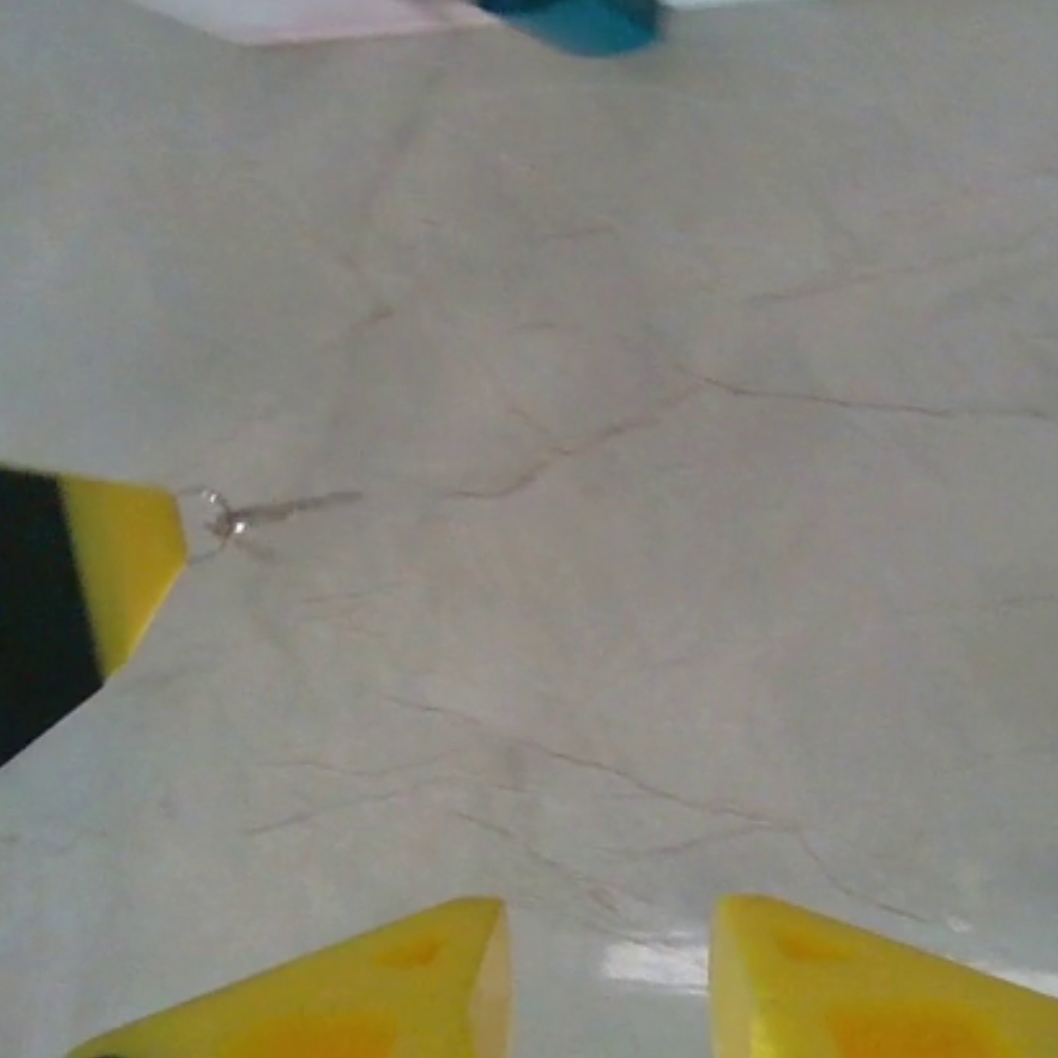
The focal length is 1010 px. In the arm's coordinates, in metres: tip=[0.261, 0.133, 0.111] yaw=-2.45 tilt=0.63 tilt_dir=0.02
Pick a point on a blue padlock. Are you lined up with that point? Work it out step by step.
Blue padlock: pixel (559, 3)
Where the gripper would land if it went straight down: (890, 720)
Offset right in the image ≈ -0.041 m
Offset up in the image ≈ 0.117 m
Image right, in the arm's axes = (cos(yaw), sin(yaw)) = (cos(-2.45), sin(-2.45)) = (-0.770, -0.638)
Image up, in the arm's axes = (-sin(yaw), cos(yaw)) = (0.638, -0.770)
Move = offset right × image right + offset up × image up = -0.041 × (-0.770, -0.638) + 0.117 × (0.638, -0.770) = (0.106, -0.064) m
New position = tip + move = (0.261, 0.133) + (0.106, -0.064) = (0.367, 0.069) m
Distance to move = √(0.106² + (-0.064)²) = 0.124 m
Lined up (within 0.02 m)? 0.124 ≥ 0.02, so no
